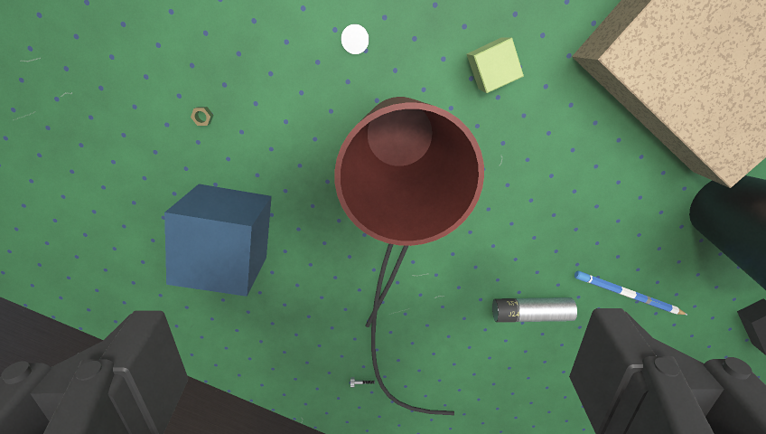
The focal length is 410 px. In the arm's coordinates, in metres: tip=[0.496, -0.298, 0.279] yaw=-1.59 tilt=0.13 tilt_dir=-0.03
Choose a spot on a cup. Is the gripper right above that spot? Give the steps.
Cup: pixel (408, 173)
Going straight down, the gripper lands at: (378, 142)
Gap right in the image ≈ 0.022 m
Gap up in the image ≈ -0.020 m
Image right, in the arm's axes = (cos(yaw), sin(yaw)) = (cos(-1.59), sin(-1.59)) = (-0.019, -1.000)
Image up, in the arm's axes = (-sin(yaw), cos(yaw)) = (1.000, -0.019)
Move = gap right * image right + gap up * image up = 0.022 * (-0.019, -1.000) + (-0.020) * (1.000, -0.019) = (-0.020, -0.022) m
Goal = tip + move = (0.496, -0.298) + (-0.020, -0.022) = (0.476, -0.320) m
Length of the move = sqrt((-0.020)^2 + (-0.022)^2) = 0.030 m
Lined up (within 0.02 m)? 0.030 >= 0.02, so no
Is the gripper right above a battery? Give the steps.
Battery: pixel (534, 309)
Going straight down, the gripper lands at: (378, 142)
Gap right in the image ≈ 0.137 m
Gap up in the image ≈ -0.145 m
Image right, in the arm's axes = (cos(yaw), sin(yaw)) = (cos(-1.59), sin(-1.59)) = (-0.019, -1.000)
Image up, in the arm's axes = (-sin(yaw), cos(yaw)) = (1.000, -0.019)
Move = gap right * image right + gap up * image up = 0.137 * (-0.019, -1.000) + (-0.145) * (1.000, -0.019) = (-0.148, -0.134) m
Goal = tip + move = (0.496, -0.298) + (-0.148, -0.134) = (0.348, -0.432) m
Length of the move = sqrt((-0.148)^2 + (-0.134)^2) = 0.200 m
Lined up (within 0.02 m)? 0.200 >= 0.02, so no
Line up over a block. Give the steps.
Block: pixel (495, 64)
Going straight down, the gripper lands at: (378, 142)
Gap right in the image ≈ 0.077 m
Gap up in the image ≈ 0.058 m
Image right, in the arm's axes = (cos(yaw), sin(yaw)) = (cos(-1.59), sin(-1.59)) = (-0.019, -1.000)
Image up, in the arm's axes = (-sin(yaw), cos(yaw)) = (1.000, -0.019)
Move = gap right * image right + gap up * image up = 0.077 * (-0.019, -1.000) + 0.058 * (1.000, -0.019) = (0.057, -0.078) m
Goal = tip + move = (0.496, -0.298) + (0.057, -0.078) = (0.553, -0.376) m
Length of the move = sqrt(0.057^2 + (-0.078)^2) = 0.097 m
Lined up already (within 0.02 m)? 0.097 >= 0.02, so no
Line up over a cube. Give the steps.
Cube: pixel (217, 240)
Going straight down, the gripper lands at: (378, 142)
Gap right in the image ≈ -0.113 m
Gap up in the image ≈ -0.056 m
Image right, in the arm's axes = (cos(yaw), sin(yaw)) = (cos(-1.59), sin(-1.59)) = (-0.019, -1.000)
Image up, in the arm's axes = (-sin(yaw), cos(yaw)) = (1.000, -0.019)
Move = gap right * image right + gap up * image up = -0.113 * (-0.019, -1.000) + (-0.056) * (1.000, -0.019) = (-0.054, 0.114) m
Goal = tip + move = (0.496, -0.298) + (-0.054, 0.114) = (0.442, -0.184) m
Length of the move = sqrt((-0.054)^2 + 0.114^2) = 0.126 m
Lined up already (within 0.02 m)? 0.126 >= 0.02, so no
